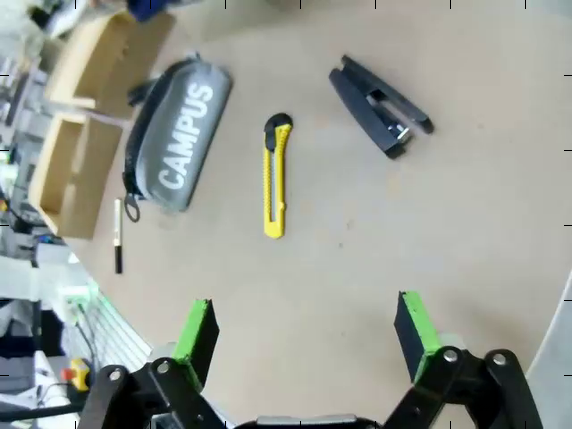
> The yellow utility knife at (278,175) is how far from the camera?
Depth: 0.362 metres.
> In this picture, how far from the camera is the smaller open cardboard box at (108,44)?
0.613 metres, roughly.
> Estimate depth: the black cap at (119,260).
0.520 metres or so.
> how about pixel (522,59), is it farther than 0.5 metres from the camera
No.
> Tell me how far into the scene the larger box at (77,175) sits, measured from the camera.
I'd estimate 0.526 metres.
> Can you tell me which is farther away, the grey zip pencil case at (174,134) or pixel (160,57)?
Pixel (160,57).
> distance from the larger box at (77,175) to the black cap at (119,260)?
Roughly 0.188 metres.
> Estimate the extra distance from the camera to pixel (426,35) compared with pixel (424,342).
Close to 0.190 metres.
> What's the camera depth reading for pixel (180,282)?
Approximately 0.435 metres.
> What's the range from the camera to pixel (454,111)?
It's about 0.276 metres away.
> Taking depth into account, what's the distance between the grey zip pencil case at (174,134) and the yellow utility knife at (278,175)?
I get 0.173 metres.
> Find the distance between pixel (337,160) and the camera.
The camera is 0.335 metres from pixel (337,160).
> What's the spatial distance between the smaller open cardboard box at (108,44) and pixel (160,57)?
0.208 metres or so.
